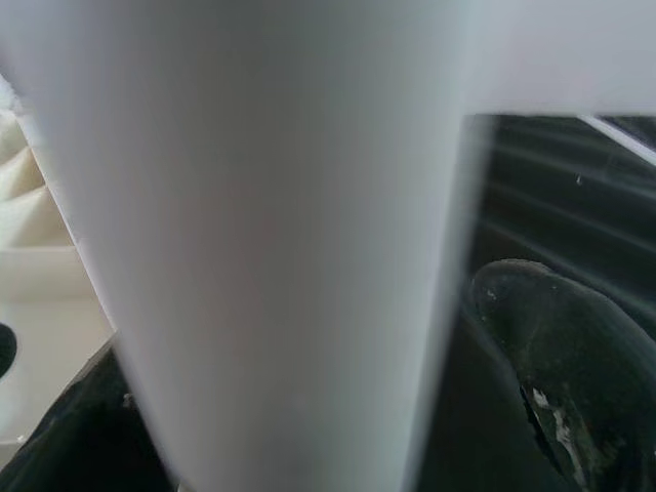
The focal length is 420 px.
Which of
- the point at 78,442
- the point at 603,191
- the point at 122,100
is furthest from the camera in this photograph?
the point at 603,191

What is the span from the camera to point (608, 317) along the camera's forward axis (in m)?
0.070

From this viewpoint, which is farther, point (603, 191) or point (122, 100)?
point (603, 191)

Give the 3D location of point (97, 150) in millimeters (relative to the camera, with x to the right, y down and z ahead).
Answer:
(-57, -23, 103)

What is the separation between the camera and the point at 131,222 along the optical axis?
10.5 cm

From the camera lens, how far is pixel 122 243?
0.380 ft

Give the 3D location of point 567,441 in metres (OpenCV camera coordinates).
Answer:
(0.039, 0.032, 0.067)

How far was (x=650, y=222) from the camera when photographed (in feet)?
2.593

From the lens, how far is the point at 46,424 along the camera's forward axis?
8.4cm

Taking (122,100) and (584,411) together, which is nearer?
(584,411)

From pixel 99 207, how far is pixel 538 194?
3.052ft

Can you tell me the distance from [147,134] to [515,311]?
0.096 m

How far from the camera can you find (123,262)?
0.118 metres

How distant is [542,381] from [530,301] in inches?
0.63

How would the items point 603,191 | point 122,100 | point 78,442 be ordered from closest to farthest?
point 78,442 < point 122,100 < point 603,191

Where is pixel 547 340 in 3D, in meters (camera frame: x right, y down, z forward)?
(0.039, 0.018, 0.073)

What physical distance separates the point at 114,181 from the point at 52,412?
54 millimetres

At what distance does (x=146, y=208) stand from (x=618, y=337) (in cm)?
10.4

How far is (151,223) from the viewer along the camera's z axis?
4.18 inches

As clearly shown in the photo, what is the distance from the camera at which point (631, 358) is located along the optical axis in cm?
6.4

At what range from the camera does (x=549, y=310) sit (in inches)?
3.02
